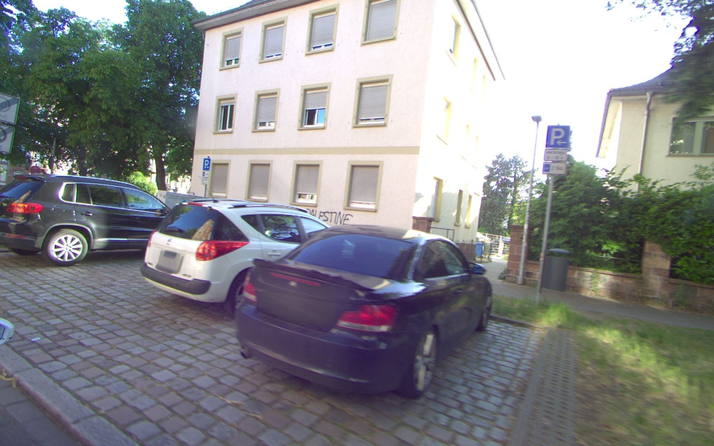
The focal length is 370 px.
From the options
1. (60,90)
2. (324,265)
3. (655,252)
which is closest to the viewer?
(324,265)

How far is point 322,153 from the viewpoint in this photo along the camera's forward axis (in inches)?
574

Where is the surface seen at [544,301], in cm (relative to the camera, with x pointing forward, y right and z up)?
(834, 422, -151)

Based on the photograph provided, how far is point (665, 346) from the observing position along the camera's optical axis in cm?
538

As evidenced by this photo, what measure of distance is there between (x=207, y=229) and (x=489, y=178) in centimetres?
6104

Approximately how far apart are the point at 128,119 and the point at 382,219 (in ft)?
44.7

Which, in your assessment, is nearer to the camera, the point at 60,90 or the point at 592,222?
the point at 592,222

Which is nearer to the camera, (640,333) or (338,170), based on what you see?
(640,333)

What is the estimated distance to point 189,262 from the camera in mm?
4543

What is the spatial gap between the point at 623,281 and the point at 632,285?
0.23 m

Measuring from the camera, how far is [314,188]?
14994 millimetres

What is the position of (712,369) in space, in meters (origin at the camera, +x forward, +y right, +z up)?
(4.48, 4.32, -1.60)

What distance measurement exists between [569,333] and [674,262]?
5986mm

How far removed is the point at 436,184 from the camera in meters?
14.6

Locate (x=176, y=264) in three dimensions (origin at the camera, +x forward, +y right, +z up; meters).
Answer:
(4.52, -2.25, -0.37)

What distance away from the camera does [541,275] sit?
409 inches

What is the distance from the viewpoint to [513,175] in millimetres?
61802

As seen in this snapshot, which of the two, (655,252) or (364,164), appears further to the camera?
(364,164)

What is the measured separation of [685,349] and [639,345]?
951 mm

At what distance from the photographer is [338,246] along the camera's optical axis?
12.1 ft

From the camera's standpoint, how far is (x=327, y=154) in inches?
569

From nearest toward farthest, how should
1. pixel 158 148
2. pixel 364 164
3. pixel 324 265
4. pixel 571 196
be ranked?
pixel 324 265 → pixel 571 196 → pixel 364 164 → pixel 158 148

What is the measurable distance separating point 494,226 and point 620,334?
55.1m
